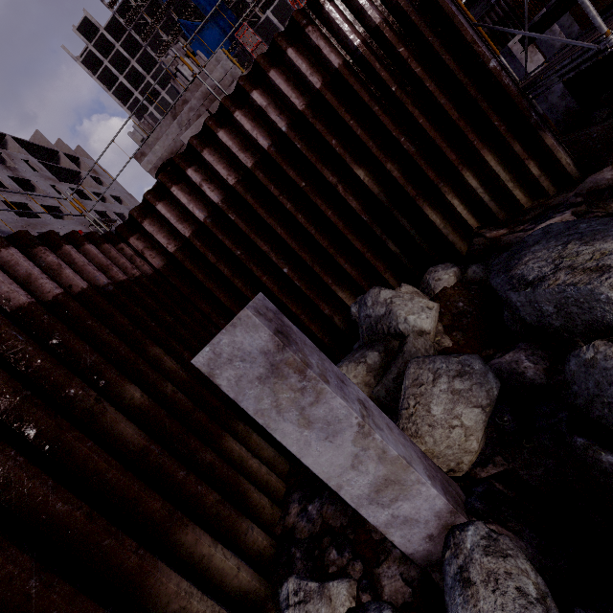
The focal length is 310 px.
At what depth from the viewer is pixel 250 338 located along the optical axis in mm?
2246

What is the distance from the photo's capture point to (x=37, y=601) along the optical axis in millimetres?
2193

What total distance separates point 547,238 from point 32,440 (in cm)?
668

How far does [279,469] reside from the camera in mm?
5332

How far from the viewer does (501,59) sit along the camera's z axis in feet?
26.1

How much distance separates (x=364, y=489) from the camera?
251cm

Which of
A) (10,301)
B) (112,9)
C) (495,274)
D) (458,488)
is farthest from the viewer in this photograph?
(112,9)

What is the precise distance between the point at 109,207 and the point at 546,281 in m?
53.5

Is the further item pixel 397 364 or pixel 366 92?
pixel 366 92

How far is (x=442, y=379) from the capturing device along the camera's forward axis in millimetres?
3260

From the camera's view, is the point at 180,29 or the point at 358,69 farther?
the point at 180,29

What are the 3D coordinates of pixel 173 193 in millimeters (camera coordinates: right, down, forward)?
(-2822, -2394, 6520)

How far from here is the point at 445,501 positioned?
2.51 m

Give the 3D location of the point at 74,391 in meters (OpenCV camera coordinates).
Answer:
(-2.65, 0.97, 3.50)

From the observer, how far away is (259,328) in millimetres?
2225

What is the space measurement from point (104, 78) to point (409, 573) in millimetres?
91389

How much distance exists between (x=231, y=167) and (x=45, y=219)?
3603cm

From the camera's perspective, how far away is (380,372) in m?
4.60

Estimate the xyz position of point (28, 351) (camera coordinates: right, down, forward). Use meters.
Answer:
(-3.10, 0.51, 3.42)

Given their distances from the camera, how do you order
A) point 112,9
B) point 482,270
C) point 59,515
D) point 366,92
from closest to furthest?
point 59,515, point 482,270, point 366,92, point 112,9

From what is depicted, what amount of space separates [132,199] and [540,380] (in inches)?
2466

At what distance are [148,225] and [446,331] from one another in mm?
6332

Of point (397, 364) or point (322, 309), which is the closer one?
point (397, 364)
